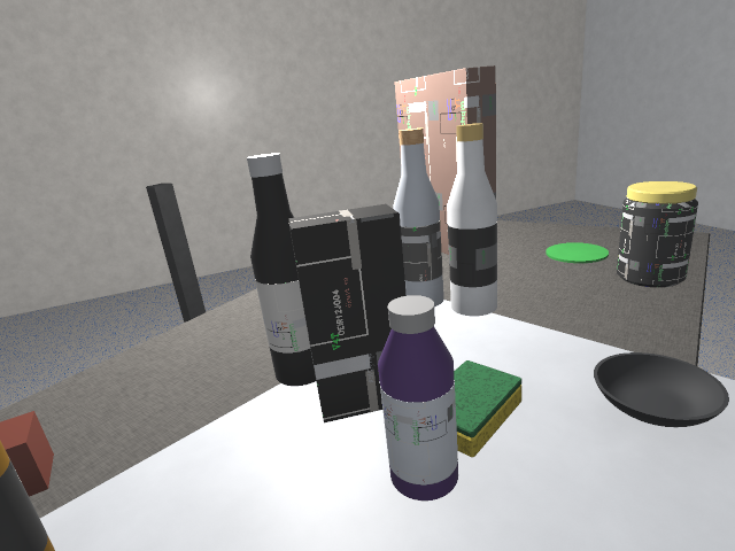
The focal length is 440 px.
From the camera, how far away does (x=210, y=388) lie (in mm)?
476

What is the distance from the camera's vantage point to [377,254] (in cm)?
35.8

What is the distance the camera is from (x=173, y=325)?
2289mm

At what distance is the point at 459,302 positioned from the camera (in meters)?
0.568

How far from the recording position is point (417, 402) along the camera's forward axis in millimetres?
282

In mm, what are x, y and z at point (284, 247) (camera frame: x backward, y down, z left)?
(-413, -26, 78)

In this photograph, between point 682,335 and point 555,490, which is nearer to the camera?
point 555,490

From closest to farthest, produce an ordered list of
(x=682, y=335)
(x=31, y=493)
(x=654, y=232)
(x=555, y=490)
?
(x=555, y=490), (x=31, y=493), (x=682, y=335), (x=654, y=232)

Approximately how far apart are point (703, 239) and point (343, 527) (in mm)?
758

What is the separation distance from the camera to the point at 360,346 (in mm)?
383

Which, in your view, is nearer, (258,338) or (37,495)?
(37,495)

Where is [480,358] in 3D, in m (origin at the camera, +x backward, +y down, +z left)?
(-0.473, 0.089, -0.121)

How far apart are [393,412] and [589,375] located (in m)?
0.236

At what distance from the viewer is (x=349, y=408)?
401 millimetres

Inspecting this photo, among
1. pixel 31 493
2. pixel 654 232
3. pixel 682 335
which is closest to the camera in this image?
pixel 31 493

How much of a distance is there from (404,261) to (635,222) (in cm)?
30.3

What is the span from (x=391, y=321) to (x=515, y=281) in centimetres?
42.4

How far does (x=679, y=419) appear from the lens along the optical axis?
0.325m

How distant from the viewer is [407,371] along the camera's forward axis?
27.9 cm

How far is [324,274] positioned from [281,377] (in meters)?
0.162

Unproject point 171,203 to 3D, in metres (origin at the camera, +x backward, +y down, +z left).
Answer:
(-1.644, -0.266, 0.727)

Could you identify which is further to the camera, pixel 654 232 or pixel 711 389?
pixel 654 232

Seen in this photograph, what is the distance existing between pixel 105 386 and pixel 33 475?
156 mm
